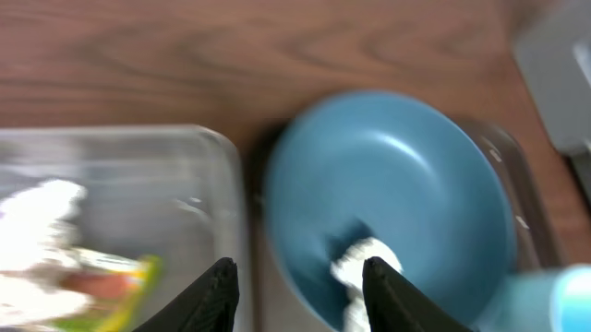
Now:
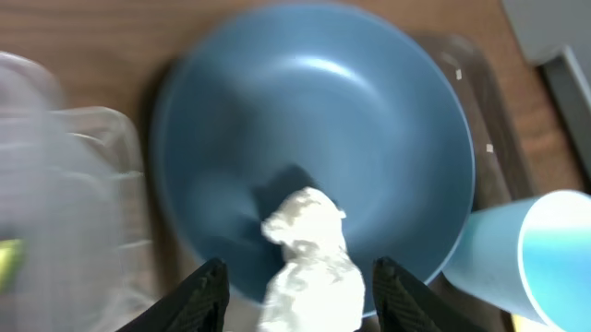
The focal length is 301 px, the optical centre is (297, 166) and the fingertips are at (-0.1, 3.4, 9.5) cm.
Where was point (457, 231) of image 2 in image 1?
[494, 286]
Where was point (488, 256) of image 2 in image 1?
[526, 320]
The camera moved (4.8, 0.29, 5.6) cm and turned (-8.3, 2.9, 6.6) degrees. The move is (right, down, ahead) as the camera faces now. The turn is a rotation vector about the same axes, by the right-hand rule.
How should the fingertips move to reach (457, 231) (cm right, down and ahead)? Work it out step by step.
Match in image 1: (494, 286)
Lens distortion: small, but there's too little parallax to triangulate reliably
Depth: about 18.8 cm
Right of the camera = (x - centre x) * depth / focal length = (457 - 297) * 18.8 / 301 = 10.0 cm
Down from the camera = (y - centre y) * depth / focal length = (231 - 166) * 18.8 / 301 = 4.1 cm
From the fingertips = (right, down, depth) - fingertips = (10.0, 4.1, 18.8) - (-0.1, 3.4, 9.5) = (10.1, 0.7, 9.3) cm
Between the fingers? no
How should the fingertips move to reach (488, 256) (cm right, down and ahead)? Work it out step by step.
Match in image 1: (526, 320)
Lens distortion: small
Without the rotation = (526, 320) rotated by (8.3, -2.9, -6.6) degrees = (504, 241)
Shift in x = 504 - 488 = 16 px
Pixels from centre = 504 - 297 = 207 px
Depth = (focal length * move right - pixels from centre * move ahead) / shift = (301 * 4.8 - 207 * 5.6) / 16 = (1444.8 - 1159.2) / 16 = 285.6 / 16 = 17.9 cm
Right of the camera = (x - centre x) * depth / focal length = (488 - 297) * 17.9 / 301 = 11.4 cm
Down from the camera = (y - centre y) * depth / focal length = (256 - 166) * 17.9 / 301 = 5.4 cm
From the fingertips = (right, down, depth) - fingertips = (11.4, 5.4, 17.9) - (-0.1, 3.4, 9.5) = (11.5, 2.0, 8.4) cm
Between the fingers? no
